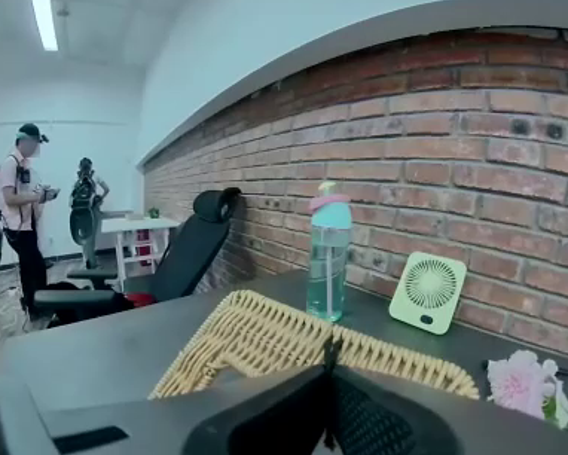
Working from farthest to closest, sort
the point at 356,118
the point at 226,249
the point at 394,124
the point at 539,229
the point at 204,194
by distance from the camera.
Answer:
the point at 226,249 → the point at 204,194 → the point at 356,118 → the point at 394,124 → the point at 539,229

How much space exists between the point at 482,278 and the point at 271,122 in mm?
891

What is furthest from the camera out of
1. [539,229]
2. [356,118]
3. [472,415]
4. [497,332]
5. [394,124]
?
[356,118]

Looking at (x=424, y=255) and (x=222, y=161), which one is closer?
(x=424, y=255)

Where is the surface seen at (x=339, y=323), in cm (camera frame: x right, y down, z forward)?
(10.8, 19.4, 41.6)

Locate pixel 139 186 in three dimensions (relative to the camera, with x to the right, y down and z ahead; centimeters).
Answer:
(-250.4, -73.8, 372.6)

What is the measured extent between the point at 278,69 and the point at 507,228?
811 millimetres

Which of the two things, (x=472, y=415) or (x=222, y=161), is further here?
(x=222, y=161)

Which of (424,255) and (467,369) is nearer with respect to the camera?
(467,369)

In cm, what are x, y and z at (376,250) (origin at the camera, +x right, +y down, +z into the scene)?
(24.3, 5.8, 55.3)

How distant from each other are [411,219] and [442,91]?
12.52 inches

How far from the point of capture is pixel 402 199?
1.628 ft

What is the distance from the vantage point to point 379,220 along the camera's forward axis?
1.791 feet

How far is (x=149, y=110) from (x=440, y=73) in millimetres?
3186

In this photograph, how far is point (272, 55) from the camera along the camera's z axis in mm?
665

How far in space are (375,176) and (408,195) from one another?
10.6 cm

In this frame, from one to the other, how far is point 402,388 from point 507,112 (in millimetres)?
559

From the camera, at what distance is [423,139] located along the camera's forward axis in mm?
450

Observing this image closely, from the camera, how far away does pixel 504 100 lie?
0.988ft

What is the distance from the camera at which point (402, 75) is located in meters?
0.478

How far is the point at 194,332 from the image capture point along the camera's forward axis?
383 millimetres

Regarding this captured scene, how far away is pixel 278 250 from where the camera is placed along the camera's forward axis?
87.9cm

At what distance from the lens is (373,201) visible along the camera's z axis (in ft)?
1.833
